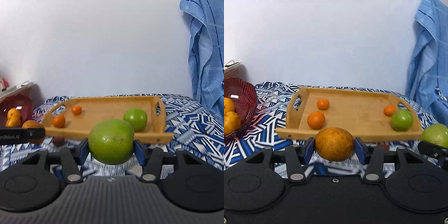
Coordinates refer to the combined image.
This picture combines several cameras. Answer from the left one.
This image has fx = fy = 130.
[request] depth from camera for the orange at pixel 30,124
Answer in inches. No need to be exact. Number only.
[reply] 8
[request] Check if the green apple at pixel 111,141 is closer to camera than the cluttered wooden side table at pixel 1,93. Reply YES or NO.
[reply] YES.
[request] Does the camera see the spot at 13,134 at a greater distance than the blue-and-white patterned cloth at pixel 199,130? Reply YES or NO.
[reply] NO.
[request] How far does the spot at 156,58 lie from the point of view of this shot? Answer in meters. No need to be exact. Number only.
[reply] 0.58
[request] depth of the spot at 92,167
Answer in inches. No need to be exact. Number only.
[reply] 9
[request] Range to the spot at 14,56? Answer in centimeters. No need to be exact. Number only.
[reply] 66
